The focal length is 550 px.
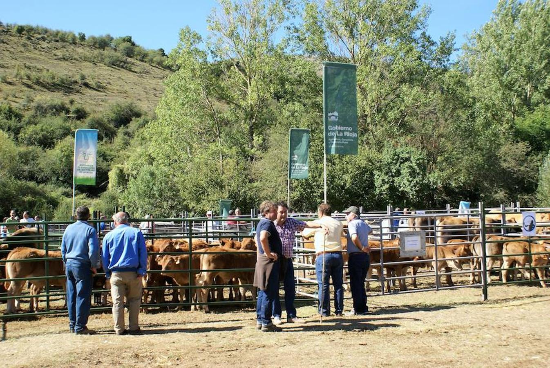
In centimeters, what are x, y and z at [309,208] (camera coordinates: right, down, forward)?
(216, 150, 3406)

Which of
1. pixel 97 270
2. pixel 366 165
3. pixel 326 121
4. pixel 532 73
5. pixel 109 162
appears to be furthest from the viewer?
pixel 109 162

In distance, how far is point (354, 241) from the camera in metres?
9.31

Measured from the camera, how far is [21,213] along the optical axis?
162 feet

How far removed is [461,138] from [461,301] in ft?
86.8

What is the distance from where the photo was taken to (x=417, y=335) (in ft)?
26.0

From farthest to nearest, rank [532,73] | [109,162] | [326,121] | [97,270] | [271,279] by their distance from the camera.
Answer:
[109,162]
[532,73]
[326,121]
[97,270]
[271,279]

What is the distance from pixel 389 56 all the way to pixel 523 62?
47.6 ft

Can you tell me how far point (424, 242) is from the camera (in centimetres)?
1121

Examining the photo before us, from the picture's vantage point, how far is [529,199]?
118ft

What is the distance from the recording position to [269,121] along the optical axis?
39688 mm

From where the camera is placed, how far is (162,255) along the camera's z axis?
1071 centimetres

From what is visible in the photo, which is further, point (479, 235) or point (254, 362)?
point (479, 235)

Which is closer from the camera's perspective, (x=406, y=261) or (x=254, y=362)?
(x=254, y=362)

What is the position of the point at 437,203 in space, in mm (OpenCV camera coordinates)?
(10603, 1267, 35938)

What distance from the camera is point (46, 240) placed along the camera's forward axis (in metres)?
9.83

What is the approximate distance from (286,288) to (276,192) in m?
25.4

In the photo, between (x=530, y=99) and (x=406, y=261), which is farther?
(x=530, y=99)

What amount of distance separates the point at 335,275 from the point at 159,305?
127 inches

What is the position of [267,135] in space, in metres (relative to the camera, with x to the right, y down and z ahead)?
(-0.55, -3.54, 40.22)

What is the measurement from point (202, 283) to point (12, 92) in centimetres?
7923

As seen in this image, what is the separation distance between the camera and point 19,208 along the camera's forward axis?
49531 millimetres

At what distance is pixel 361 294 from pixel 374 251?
3.16 meters
